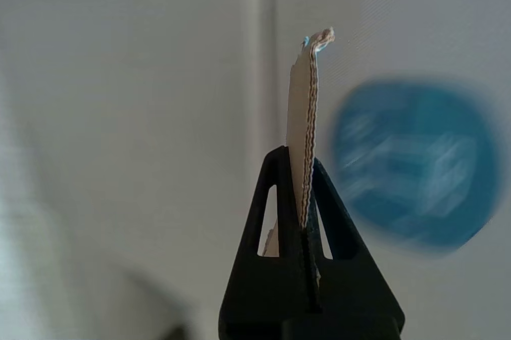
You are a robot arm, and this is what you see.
(1) What width must the gripper clear to close on the blue oval icon? Answer in m. Roughly is fine.
Solution: I'd say 0.09 meters.
(2) How far is the blue oval icon from me, looking through this camera? Answer in m. Roughly is fine.
Solution: It's about 0.18 meters away.
